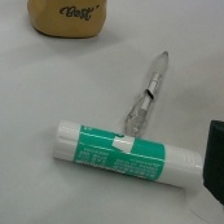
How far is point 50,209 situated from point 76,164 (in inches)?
1.47

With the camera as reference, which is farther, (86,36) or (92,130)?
(86,36)

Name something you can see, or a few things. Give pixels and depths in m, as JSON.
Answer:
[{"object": "pen", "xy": [147, 95], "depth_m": 0.253}, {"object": "glue stick", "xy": [127, 153], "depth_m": 0.180}]

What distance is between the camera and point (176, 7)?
17.37 inches

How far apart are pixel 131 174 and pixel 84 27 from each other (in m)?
0.170

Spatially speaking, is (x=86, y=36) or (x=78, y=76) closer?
(x=78, y=76)

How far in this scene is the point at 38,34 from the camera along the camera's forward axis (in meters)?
0.290

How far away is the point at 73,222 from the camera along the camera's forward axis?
16.1 cm

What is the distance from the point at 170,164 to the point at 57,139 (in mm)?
73

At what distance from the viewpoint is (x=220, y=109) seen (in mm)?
282

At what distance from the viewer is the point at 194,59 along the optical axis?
13.45 inches

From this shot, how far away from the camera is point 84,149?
0.176 m

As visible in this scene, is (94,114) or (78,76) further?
(78,76)

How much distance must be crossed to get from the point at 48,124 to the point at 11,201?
2.60 inches

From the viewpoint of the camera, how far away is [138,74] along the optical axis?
28.7 cm

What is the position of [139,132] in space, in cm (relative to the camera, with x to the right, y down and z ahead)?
(2.0, 1.6, 22.5)

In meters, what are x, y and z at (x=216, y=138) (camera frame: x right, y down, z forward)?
(0.033, 0.008, 0.095)

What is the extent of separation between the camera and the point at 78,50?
0.289 meters
